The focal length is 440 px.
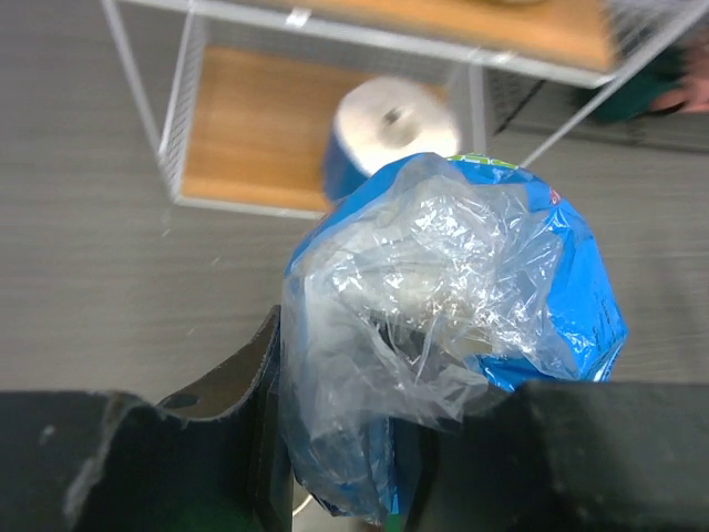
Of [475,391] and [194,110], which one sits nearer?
[475,391]

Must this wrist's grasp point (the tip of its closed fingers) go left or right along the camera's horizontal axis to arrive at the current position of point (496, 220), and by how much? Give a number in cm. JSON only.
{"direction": "right", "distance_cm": 4.0}

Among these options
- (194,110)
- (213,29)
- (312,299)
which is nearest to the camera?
(312,299)

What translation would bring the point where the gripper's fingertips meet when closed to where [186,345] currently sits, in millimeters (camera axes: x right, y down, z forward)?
(-152, 52, 248)

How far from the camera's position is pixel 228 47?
495mm

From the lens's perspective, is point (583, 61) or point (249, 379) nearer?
point (249, 379)

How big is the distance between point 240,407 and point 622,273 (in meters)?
0.58

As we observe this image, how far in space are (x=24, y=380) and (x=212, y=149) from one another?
26.9 cm

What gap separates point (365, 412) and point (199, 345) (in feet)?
1.15

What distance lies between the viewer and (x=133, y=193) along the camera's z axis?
1.405 feet

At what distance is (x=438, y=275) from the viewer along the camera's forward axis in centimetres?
10.2

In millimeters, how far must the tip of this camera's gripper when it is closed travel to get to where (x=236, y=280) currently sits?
299

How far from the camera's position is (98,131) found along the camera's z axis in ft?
1.44

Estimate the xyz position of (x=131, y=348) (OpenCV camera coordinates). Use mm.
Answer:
(-201, 72, 387)

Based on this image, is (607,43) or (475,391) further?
(607,43)

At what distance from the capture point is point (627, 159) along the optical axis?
591 millimetres

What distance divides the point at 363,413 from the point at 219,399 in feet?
0.09

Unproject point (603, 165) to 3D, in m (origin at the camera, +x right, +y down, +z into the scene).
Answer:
(0.332, -0.137, 0.577)

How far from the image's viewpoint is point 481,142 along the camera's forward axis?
0.54m

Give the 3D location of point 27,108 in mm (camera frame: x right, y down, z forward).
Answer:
(-328, -160, 430)

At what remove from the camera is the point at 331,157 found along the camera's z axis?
1.300ft

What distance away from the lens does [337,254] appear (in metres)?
0.10

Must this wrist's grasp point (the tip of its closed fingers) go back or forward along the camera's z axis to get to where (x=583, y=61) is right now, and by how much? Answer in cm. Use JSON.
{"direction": "forward", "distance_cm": 11.0}

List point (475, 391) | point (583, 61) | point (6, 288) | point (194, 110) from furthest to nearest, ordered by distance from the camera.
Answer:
point (194, 110) > point (6, 288) > point (583, 61) > point (475, 391)

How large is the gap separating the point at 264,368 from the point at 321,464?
0.02 meters

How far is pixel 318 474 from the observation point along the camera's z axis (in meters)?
0.10
